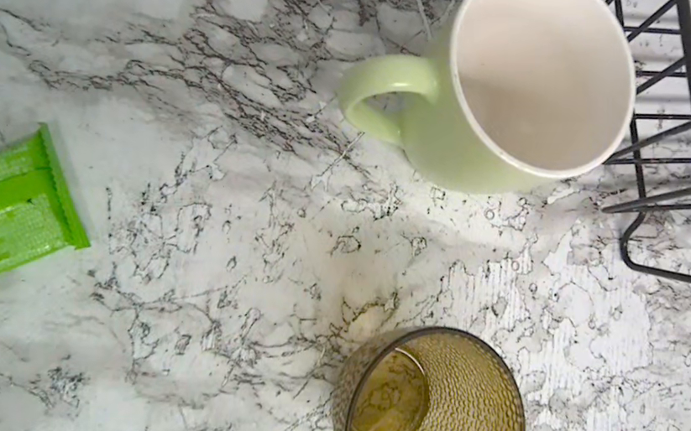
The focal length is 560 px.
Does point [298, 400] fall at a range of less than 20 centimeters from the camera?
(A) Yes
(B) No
(B)
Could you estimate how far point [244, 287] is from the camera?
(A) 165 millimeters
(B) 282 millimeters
(B)
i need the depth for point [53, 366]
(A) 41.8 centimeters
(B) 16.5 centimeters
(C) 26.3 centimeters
(C)
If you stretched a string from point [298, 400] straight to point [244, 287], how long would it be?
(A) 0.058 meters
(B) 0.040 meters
(A)
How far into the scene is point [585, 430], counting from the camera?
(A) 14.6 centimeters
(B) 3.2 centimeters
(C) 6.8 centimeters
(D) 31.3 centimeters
(D)
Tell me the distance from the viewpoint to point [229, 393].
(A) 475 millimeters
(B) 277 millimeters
(B)
